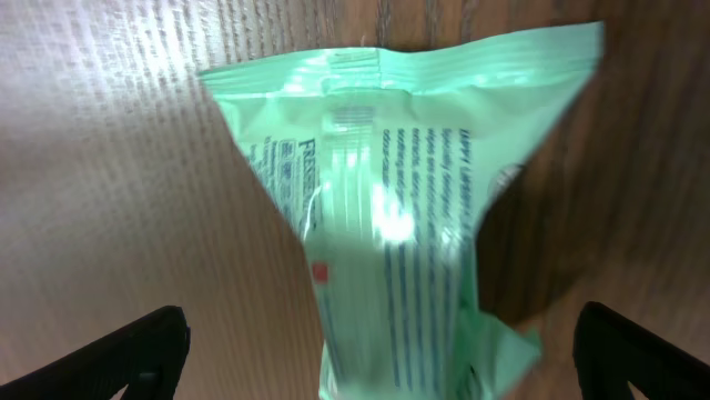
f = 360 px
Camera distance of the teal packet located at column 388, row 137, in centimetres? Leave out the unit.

7.6

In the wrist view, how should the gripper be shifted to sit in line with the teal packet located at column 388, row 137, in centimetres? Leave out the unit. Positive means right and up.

0.7, 5.1

